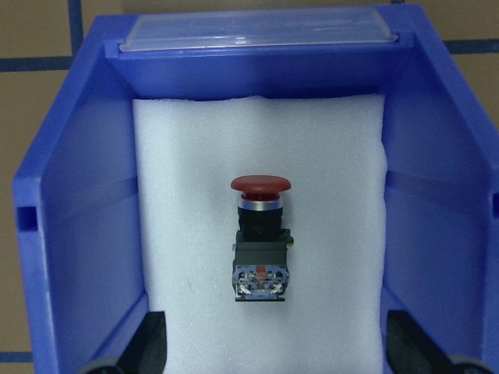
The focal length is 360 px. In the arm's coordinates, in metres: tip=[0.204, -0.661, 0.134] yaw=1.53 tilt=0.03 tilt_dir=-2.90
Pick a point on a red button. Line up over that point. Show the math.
Red button: pixel (257, 187)
Going straight down, the gripper lands at: (273, 270)
Gap right in the image ~ -0.009 m
Gap up in the image ~ 0.053 m
Image right, in the arm's axes = (cos(yaw), sin(yaw)) = (cos(1.53), sin(1.53)) = (0.041, 0.999)
Image up, in the arm's axes = (-sin(yaw), cos(yaw)) = (-0.999, 0.041)
Move = gap right * image right + gap up * image up = -0.009 * (0.041, 0.999) + 0.053 * (-0.999, 0.041) = (-0.053, -0.007) m
New position = tip + move = (0.204, -0.661) + (-0.053, -0.007) = (0.151, -0.668) m
Distance to move = sqrt((-0.053)**2 + (-0.007)**2) = 0.053 m
Lined up before moving (within 0.02 m)? 0.053 >= 0.02, so no
